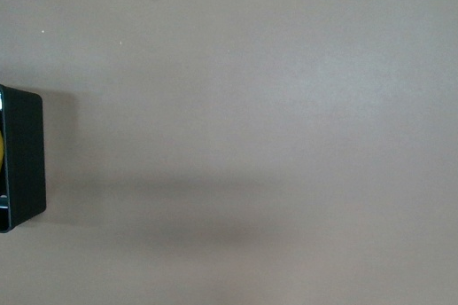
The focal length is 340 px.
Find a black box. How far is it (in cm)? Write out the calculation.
Location: (18, 197)
Opposite edges: (17, 89), (17, 224)
Apparent size = 224 - 89 = 135 px
Real size ≈ 22.4 cm
Depth = focal length · real size / apparent size = 340 · 22.4 / 135 = 56.4 cm
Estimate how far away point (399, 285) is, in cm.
67.4
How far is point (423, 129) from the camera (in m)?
0.614
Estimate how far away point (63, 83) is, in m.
0.618
